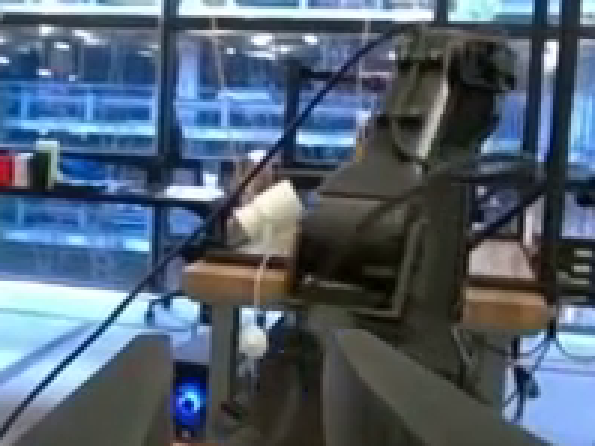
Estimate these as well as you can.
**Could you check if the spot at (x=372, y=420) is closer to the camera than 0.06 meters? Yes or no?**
No

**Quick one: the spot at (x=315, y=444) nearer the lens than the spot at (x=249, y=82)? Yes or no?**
Yes

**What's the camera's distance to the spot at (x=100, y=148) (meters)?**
4.99

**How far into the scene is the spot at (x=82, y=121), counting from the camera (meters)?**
5.00

